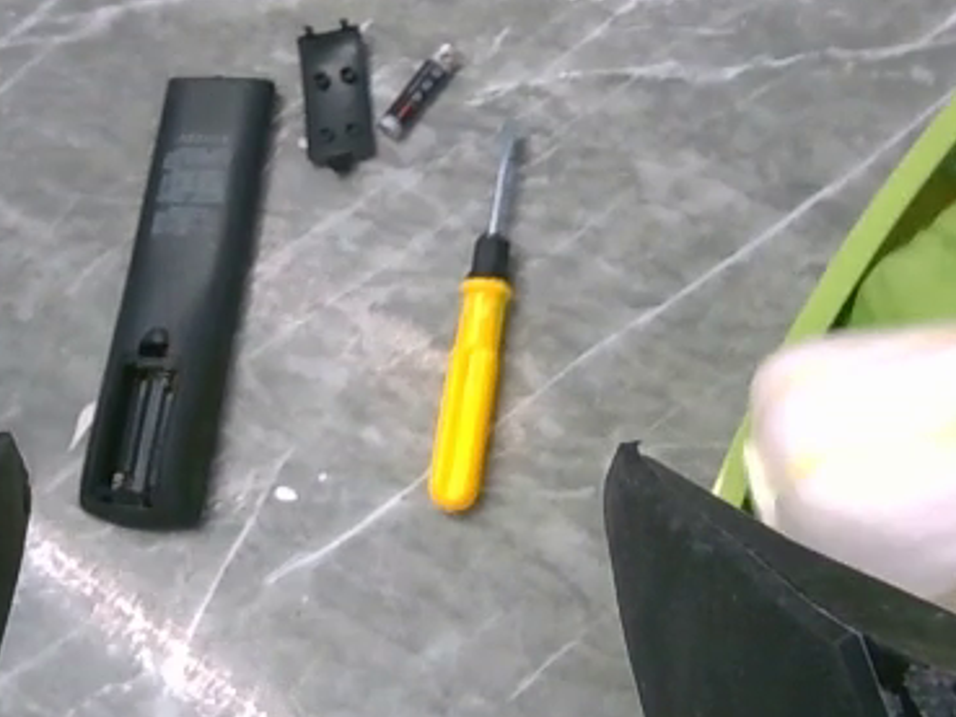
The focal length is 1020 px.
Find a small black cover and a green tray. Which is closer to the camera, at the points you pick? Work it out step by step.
Small black cover: pixel (335, 91), depth ≈ 41.5 cm
Green tray: pixel (944, 154), depth ≈ 27.8 cm
Depths: 27.8 < 41.5
Closer: green tray
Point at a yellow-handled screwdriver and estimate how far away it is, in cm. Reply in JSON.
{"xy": [472, 368], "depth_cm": 35.6}
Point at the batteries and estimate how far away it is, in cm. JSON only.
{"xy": [421, 86], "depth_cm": 40.4}
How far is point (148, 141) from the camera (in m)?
0.43
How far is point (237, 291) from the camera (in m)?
0.40
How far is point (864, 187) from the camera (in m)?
0.36
